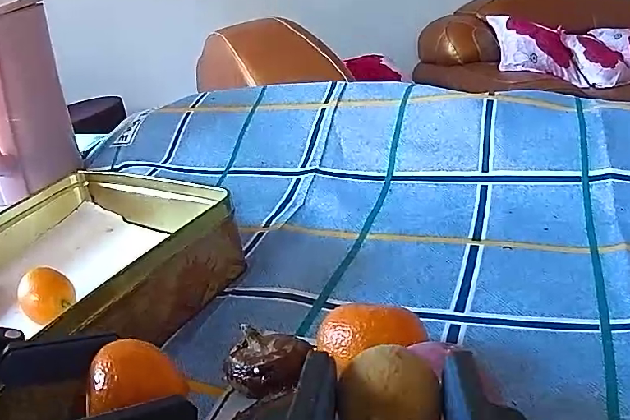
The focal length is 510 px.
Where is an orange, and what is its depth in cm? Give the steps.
Pixel: (353, 329)
Edge pixels: (317, 348), (411, 312)
Apparent size = sqrt((411 - 317)^2 + (348 - 312)^2) = 101 px
Actual size ≈ 4.3 cm
Distance = focal length * actual size / apparent size = 510 * 4.3 / 101 = 21.7 cm
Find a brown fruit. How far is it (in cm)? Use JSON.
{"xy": [389, 395], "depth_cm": 11.0}
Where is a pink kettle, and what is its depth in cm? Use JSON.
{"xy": [2, 54], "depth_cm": 37.4}
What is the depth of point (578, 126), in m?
0.382
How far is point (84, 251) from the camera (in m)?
0.344
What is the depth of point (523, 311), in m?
0.261
